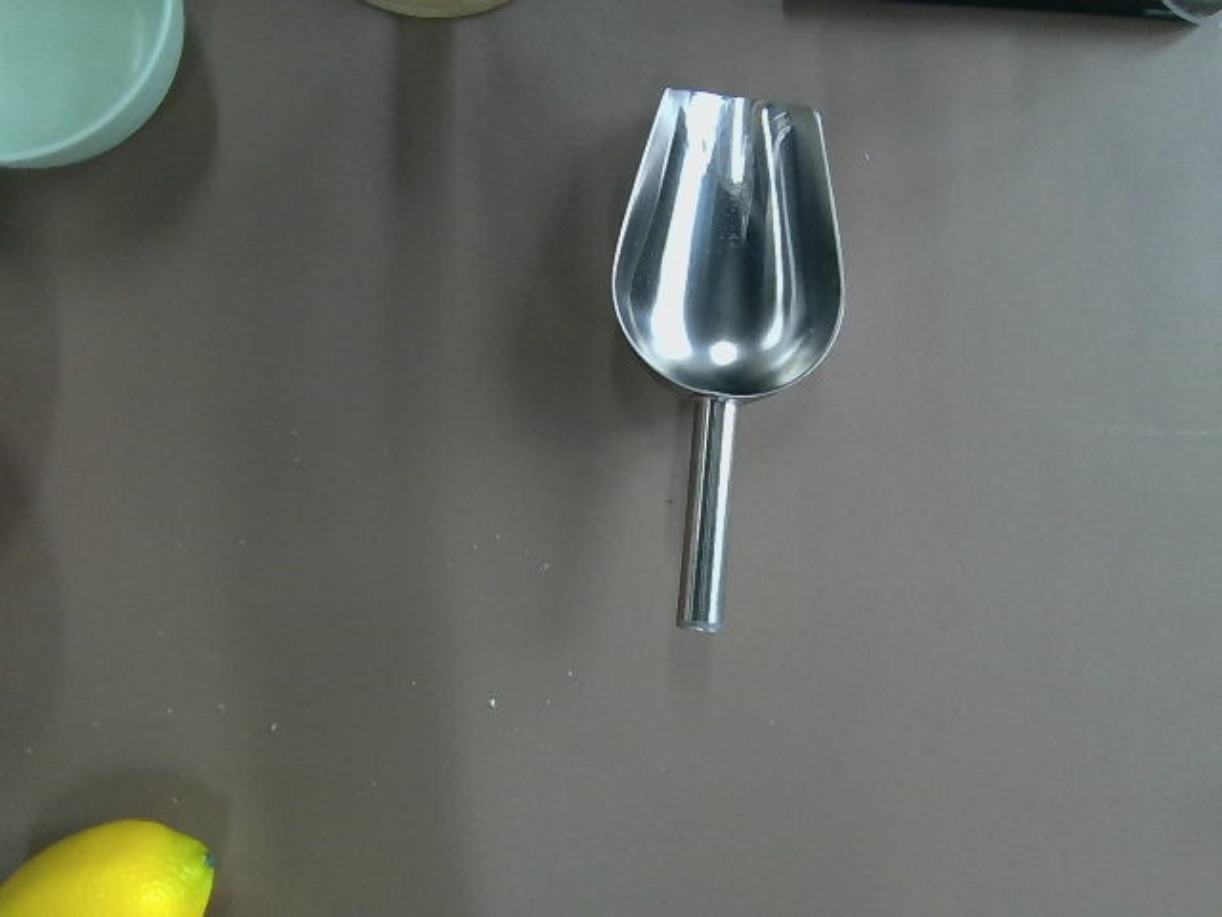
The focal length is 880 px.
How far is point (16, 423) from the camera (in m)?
0.38
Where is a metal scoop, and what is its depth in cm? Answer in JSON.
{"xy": [726, 268], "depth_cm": 37.8}
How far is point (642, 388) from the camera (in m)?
0.40
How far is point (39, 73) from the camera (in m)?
0.38
